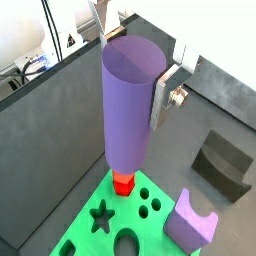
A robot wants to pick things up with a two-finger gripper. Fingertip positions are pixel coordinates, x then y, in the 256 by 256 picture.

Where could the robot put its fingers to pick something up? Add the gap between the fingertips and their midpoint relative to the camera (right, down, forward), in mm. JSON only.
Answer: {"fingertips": [[207, 182], [212, 159]], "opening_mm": 57, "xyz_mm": [222, 81, 404]}

